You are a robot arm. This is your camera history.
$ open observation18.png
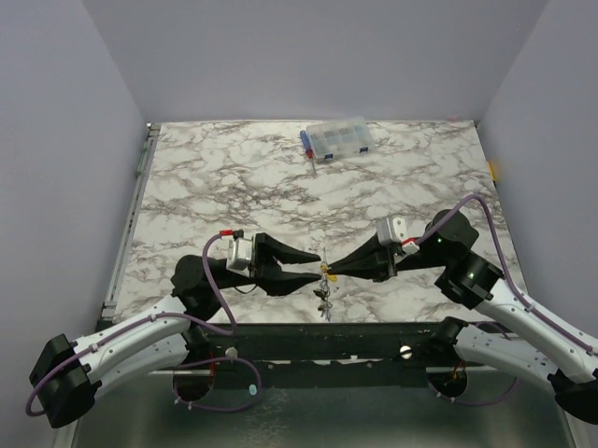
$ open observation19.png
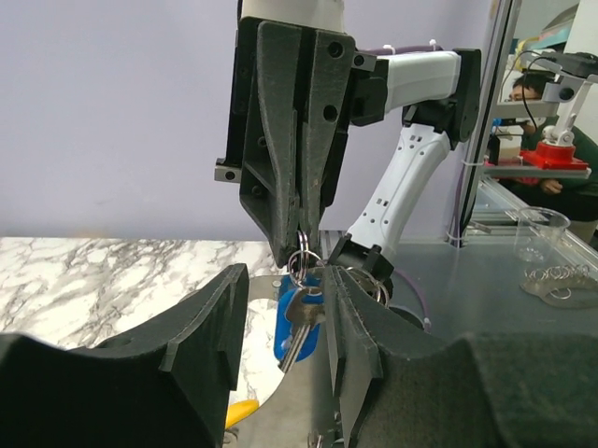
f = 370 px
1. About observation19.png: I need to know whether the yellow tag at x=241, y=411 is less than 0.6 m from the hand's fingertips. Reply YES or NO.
YES
